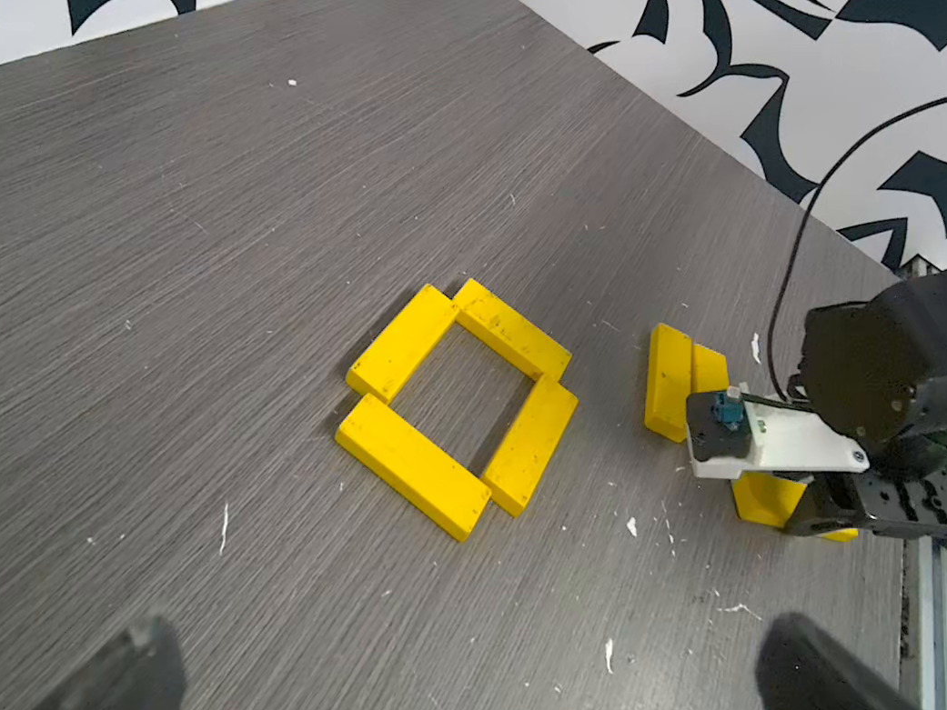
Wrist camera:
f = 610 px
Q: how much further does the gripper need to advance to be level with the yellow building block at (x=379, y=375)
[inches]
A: 9.7 in.
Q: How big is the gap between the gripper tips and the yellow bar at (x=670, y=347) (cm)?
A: 41.5 cm.
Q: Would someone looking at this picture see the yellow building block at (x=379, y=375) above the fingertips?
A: Yes.
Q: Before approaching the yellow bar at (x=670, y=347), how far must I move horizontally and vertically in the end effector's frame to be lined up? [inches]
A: Right 6.6 in; down 6.0 in.
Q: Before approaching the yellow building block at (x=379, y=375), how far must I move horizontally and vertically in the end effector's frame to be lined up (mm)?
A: Left 45 mm; down 109 mm.
